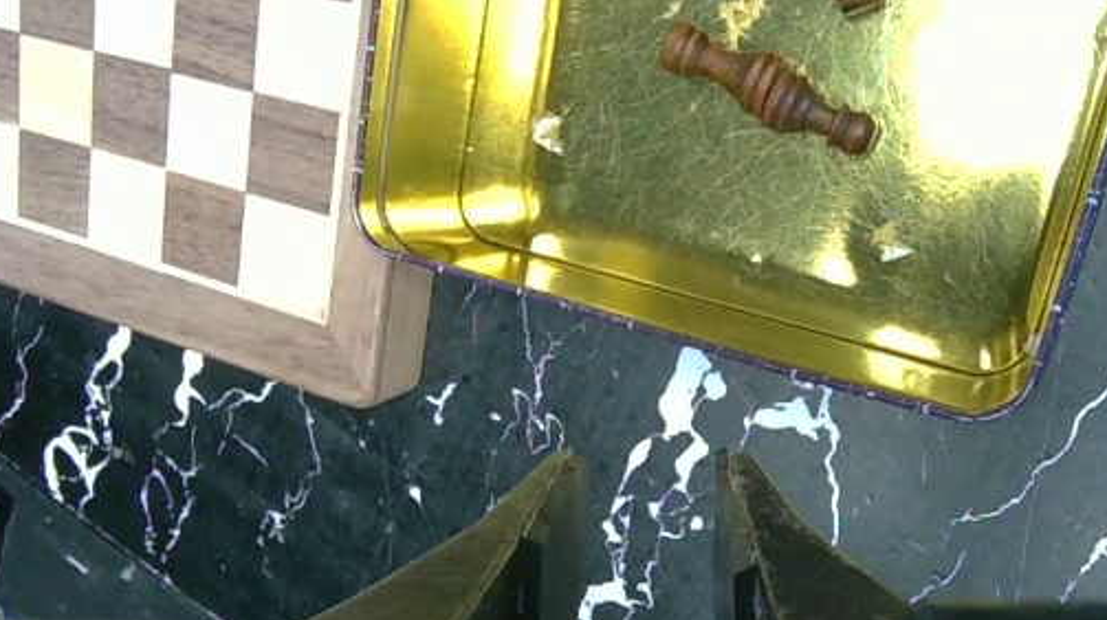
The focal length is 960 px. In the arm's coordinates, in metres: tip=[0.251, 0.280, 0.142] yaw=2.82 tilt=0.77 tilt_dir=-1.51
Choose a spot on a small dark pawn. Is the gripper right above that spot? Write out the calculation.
Small dark pawn: at (758, 75)
Going straight down, the gripper lands at: (811, 352)
Gap right in the image ≈ -0.009 m
Gap up in the image ≈ 0.073 m
Image right, in the arm's axes = (cos(yaw), sin(yaw)) = (cos(2.82), sin(2.82)) = (-0.949, 0.316)
Image up, in the arm's axes = (-sin(yaw), cos(yaw)) = (-0.316, -0.949)
Move = gap right × image right + gap up × image up = -0.009 × (-0.949, 0.316) + 0.073 × (-0.316, -0.949) = (-0.015, -0.072) m
Goal = tip + move = (0.251, 0.280) + (-0.015, -0.072) = (0.236, 0.208) m
Length of the move = √((-0.015)² + (-0.072)²) = 0.074 m
Lined up (within 0.02 m)? 0.074 ≥ 0.02, so no
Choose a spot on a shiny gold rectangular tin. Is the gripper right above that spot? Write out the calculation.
Shiny gold rectangular tin: at (577, 174)
Going straight down, the gripper lands at: (811, 352)
Gap right in the image ≈ -0.067 m
Gap up in the image ≈ 0.049 m
Image right, in the arm's axes = (cos(yaw), sin(yaw)) = (cos(2.82), sin(2.82)) = (-0.949, 0.316)
Image up, in the arm's axes = (-sin(yaw), cos(yaw)) = (-0.316, -0.949)
Move = gap right × image right + gap up × image up = -0.067 × (-0.949, 0.316) + 0.049 × (-0.316, -0.949) = (0.048, -0.068) m
Goal = tip + move = (0.251, 0.280) + (0.048, -0.068) = (0.299, 0.212) m
Length of the move = √(0.048² + (-0.068)²) = 0.083 m
Lined up (within 0.02 m)? 0.083 ≥ 0.02, so no
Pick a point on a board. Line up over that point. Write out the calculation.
Board: at (64, 18)
Going straight down, the gripper lands at: (811, 352)
Gap right in the image ≈ -0.229 m
Gap up in the image ≈ 0.099 m
Image right, in the arm's axes = (cos(yaw), sin(yaw)) = (cos(2.82), sin(2.82)) = (-0.949, 0.316)
Image up, in the arm's axes = (-sin(yaw), cos(yaw)) = (-0.316, -0.949)
Move = gap right × image right + gap up × image up = -0.229 × (-0.949, 0.316) + 0.099 × (-0.316, -0.949) = (0.186, -0.166) m
Goal = tip + move = (0.251, 0.280) + (0.186, -0.166) = (0.437, 0.114) m
Length of the move = √(0.186² + (-0.166)²) = 0.249 m
Lined up before the move (within 0.02 m)? 0.249 ≥ 0.02, so no
